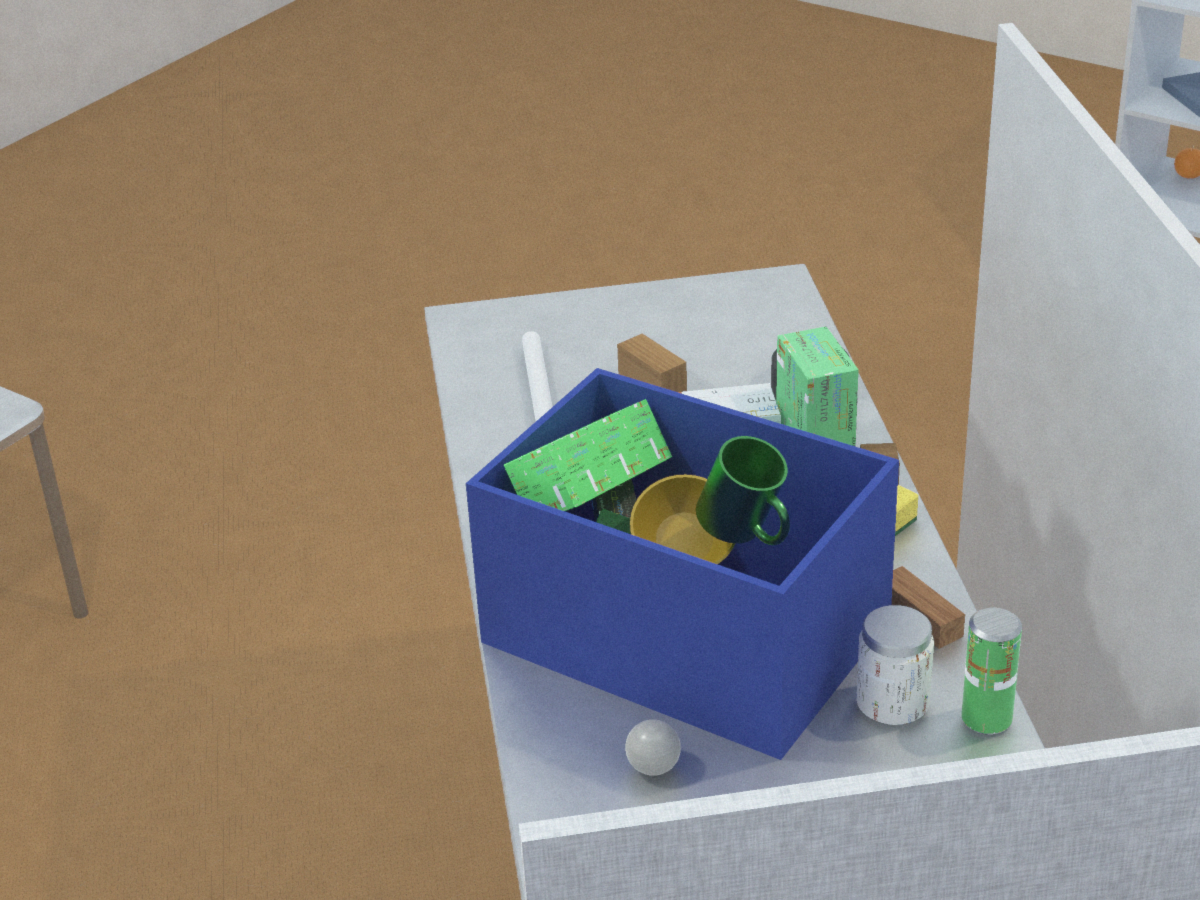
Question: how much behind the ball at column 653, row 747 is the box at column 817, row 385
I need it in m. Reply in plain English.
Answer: Around 0.34 m deeper.

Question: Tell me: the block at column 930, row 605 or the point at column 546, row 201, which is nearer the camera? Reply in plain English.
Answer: The block at column 930, row 605 is closer.

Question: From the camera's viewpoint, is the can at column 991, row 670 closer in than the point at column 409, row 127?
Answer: Yes.

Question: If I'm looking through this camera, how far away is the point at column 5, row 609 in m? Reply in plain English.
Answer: About 3.78 m from the camera.

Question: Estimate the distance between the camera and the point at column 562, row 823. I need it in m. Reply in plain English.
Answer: Estimated at 1.56 m.

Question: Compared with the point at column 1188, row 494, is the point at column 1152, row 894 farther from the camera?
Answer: No.

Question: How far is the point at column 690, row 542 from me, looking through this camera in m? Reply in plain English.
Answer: The camera is 2.18 m from the point at column 690, row 542.

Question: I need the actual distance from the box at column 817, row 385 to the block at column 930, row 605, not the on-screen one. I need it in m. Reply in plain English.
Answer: About 0.31 m, straight-line.

